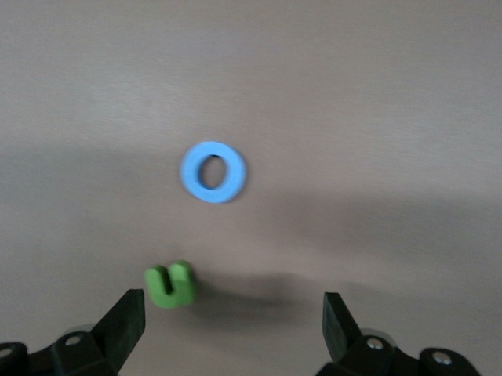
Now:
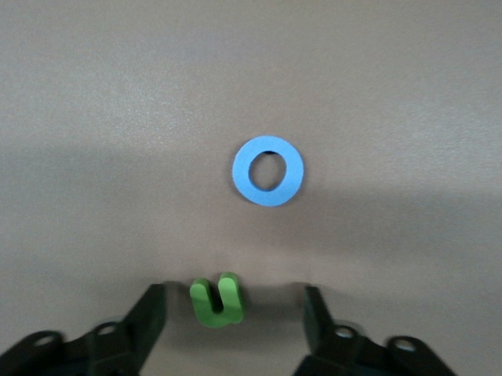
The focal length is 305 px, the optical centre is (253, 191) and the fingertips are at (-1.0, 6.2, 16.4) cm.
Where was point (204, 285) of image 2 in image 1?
[158, 270]
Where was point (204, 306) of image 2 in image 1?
[156, 289]
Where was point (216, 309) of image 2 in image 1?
[168, 292]
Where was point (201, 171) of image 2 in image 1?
[156, 171]
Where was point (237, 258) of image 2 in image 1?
[188, 248]
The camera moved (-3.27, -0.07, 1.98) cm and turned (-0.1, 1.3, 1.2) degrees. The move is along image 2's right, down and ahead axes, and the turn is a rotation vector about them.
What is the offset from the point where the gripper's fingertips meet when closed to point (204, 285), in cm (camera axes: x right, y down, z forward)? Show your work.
Same point in image 1: (158, 270)
Lens distortion: small
With the camera's turn undone = (158, 270) rotated by (0.1, -1.3, -1.2) degrees = (152, 272)
Disparity in x = 152 - 204 = -52 px
Pixels from centre = 152 - 253 = -101 px
Depth = (focal length · move right - pixels from centre · move ahead) / disparity = (305 · (-3.27) - (-101) · 1.98) / (-52) = (-997.35 - (-199.98)) / (-52) = -797.37 / (-52) = 15.3 cm
Right of the camera = (x - centre x) · depth / focal length = (204 - 253) · 15.3 / 305 = -2.5 cm
Down from the camera = (y - centre y) · depth / focal length = (285 - 191) · 15.3 / 305 = 4.7 cm
From the fingertips = (right, down, depth) - fingertips = (-2.5, 4.7, 15.3) - (-1.0, 6.2, 16.4) = (-1.5, -1.5, -1.1) cm
If I closed now, would that point be between the fingertips? maybe
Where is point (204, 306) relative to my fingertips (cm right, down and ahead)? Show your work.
Same point in image 1: (156, 289)
Lens distortion: small
With the camera's turn undone = (156, 289) rotated by (0.1, -1.3, -1.2) degrees = (150, 291)
Disparity in x = 150 - 204 = -54 px
Pixels from centre = 150 - 253 = -103 px
Depth = (focal length · move right - pixels from centre · move ahead) / disparity = (305 · (-3.27) - (-103) · 1.98) / (-54) = (-997.35 - (-203.94)) / (-54) = -793.41 / (-54) = 14.7 cm
Right of the camera = (x - centre x) · depth / focal length = (204 - 253) · 14.7 / 305 = -2.4 cm
Down from the camera = (y - centre y) · depth / focal length = (306 - 191) · 14.7 / 305 = 5.5 cm
From the fingertips = (right, down, depth) - fingertips = (-2.4, 5.5, 14.7) - (-1.0, 6.2, 16.4) = (-1.4, -0.7, -1.7) cm
If I closed now, would that point be between the fingertips? yes
